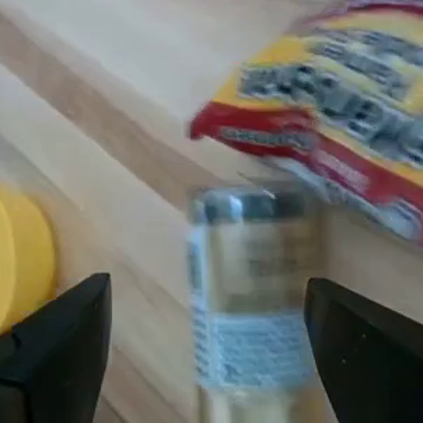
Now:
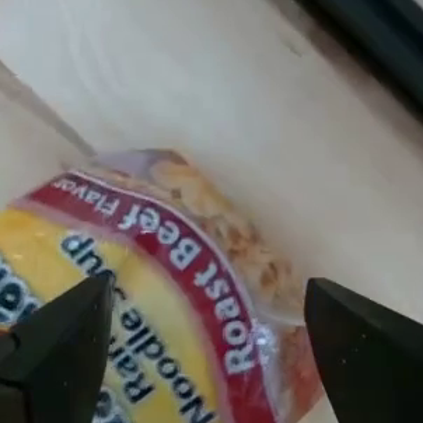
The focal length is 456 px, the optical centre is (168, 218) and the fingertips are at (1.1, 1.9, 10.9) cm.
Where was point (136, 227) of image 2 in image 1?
[361, 3]
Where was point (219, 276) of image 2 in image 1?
out of view
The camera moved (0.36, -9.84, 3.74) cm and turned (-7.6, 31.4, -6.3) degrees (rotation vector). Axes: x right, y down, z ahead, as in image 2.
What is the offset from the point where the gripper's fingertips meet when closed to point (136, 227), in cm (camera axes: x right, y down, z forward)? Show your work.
Match in image 1: (361, 3)
Lens distortion: small
Corrected for the turn = (361, 3) rotated by (7.6, -31.4, 6.3) degrees = (129, -45)
Disparity in y = -45 − 227 = -272 px
Pixels from centre = -45 − 218 = -263 px
Depth = (focal length × move down − pixels from centre × move ahead) / disparity = (456 × (-9.84) − (-263) × 3.74) / (-272) = (-4487.04 − (-983.62)) / (-272) = -3503.42 / (-272) = 12.9 cm
Right of the camera = (x − centre x) × depth / focal length = (136 − 168) × 12.9 / 456 = -0.9 cm
Down from the camera = (y − centre y) × depth / focal length = (227 − 218) × 12.9 / 456 = 0.3 cm
Offset = (right, down, depth) − fingertips = (-0.9, 0.3, 12.9) − (1.1, 1.9, 10.9) = (-2.0, -1.6, 2.0) cm
If I closed now, would that point be between the fingertips? no
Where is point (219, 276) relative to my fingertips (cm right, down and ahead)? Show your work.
Match in image 1: out of view, so can't triangulate
Estimated depth ≈ 12.8 cm
Right of the camera = (x − centre x) × depth / focal length = (219 − 168) × 12.8 / 456 = 1.4 cm
Down from the camera = (y − centre y) × depth / focal length = (276 − 218) × 12.8 / 456 = 1.6 cm
Offset = (right, down, depth) − fingertips = (1.4, 1.6, 12.8) − (1.1, 1.9, 10.9) = (0.3, -0.3, 1.9) cm
If I closed now, would that point be between the fingertips? no
